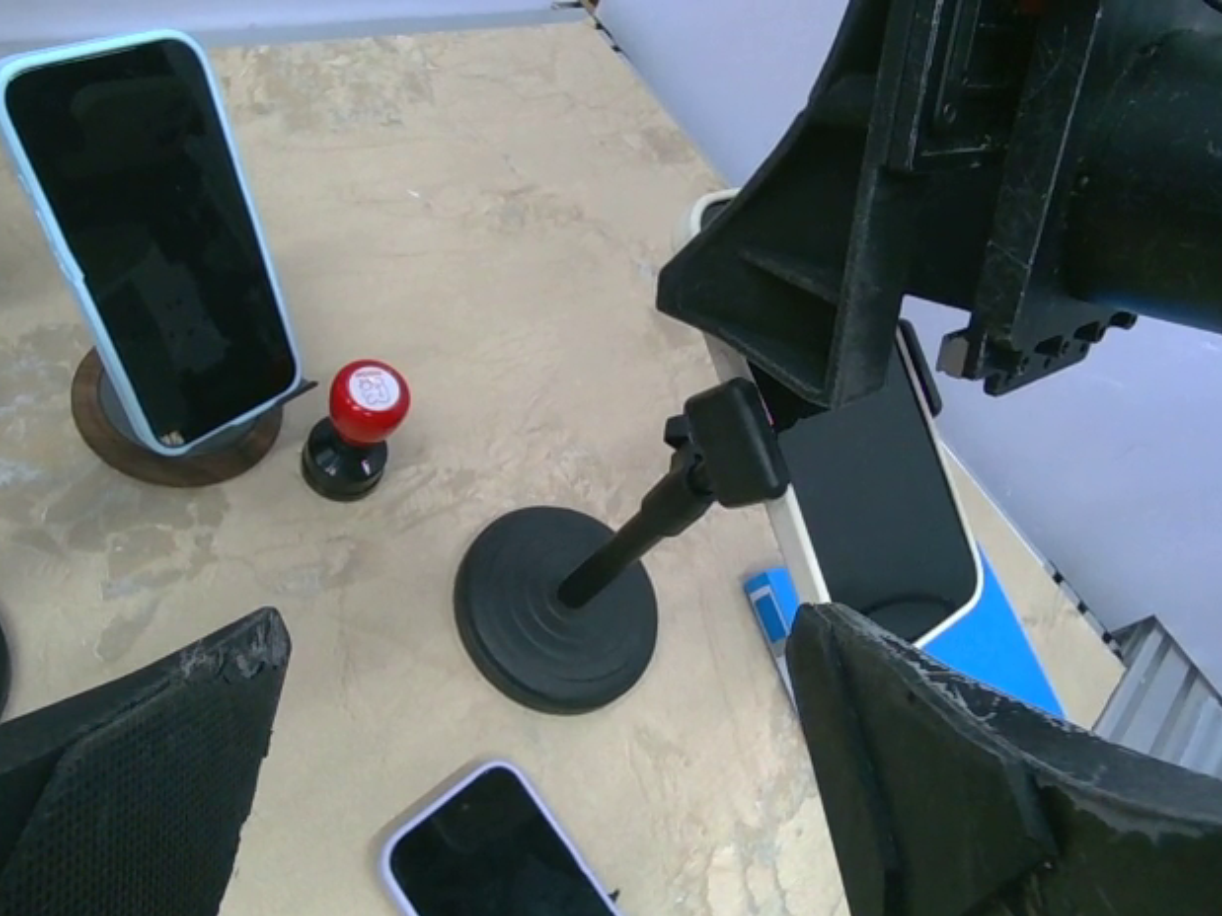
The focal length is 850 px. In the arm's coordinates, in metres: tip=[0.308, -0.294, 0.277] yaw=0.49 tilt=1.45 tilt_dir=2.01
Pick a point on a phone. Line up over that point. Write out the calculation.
Phone: at (107, 109)
Where the gripper would land: (316, 875)
Offset right in the picture: about -0.134 m
Offset up in the picture: about 0.203 m
Picture right, in the arm's axes = (cos(yaw), sin(yaw)) = (cos(0.49), sin(0.49)) = (0.882, 0.471)
Picture up, in the arm's axes = (-sin(yaw), cos(yaw)) = (-0.471, 0.882)
Move = offset right * picture right + offset up * picture up = -0.134 * (0.882, 0.471) + 0.203 * (-0.471, 0.882) = (-0.214, 0.116) m
Goal = tip + move = (0.308, -0.294) + (-0.214, 0.116) = (0.094, -0.178) m
Distance to move = sqrt((-0.214)^2 + 0.116^2) = 0.243 m
Already lined up (within 0.02 m)? 0.243 >= 0.02, so no
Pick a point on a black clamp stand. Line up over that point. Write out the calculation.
Black clamp stand: at (553, 597)
Where the gripper would land: (316, 875)
Offset right in the picture: about 0.093 m
Offset up in the picture: about 0.138 m
Picture right, in the arm's axes = (cos(yaw), sin(yaw)) = (cos(0.49), sin(0.49)) = (0.882, 0.471)
Picture up, in the arm's axes = (-sin(yaw), cos(yaw)) = (-0.471, 0.882)
Move = offset right * picture right + offset up * picture up = 0.093 * (0.882, 0.471) + 0.138 * (-0.471, 0.882) = (0.017, 0.166) m
Goal = tip + move = (0.308, -0.294) + (0.017, 0.166) = (0.325, -0.128) m
Distance to move = sqrt(0.017^2 + 0.166^2) = 0.167 m
Already lined up (within 0.02 m)? 0.167 >= 0.02, so no
